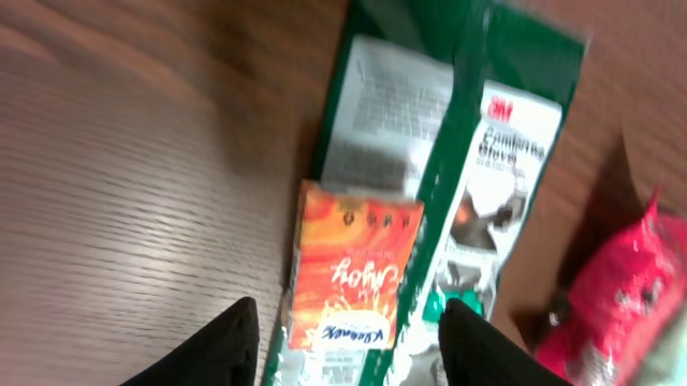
Q1. Horizontally in the camera view, the space between the green pack at 456,73 and the package at 626,294 lies on which side of the green pack at 456,73, right or left?
A) left
B) right
A1. B) right

Q2. In image coordinates where x increases rightward, what sign, negative or positive, does the horizontal displacement from the green pack at 456,73 to the package at 626,294 have?
A) negative
B) positive
A2. B) positive

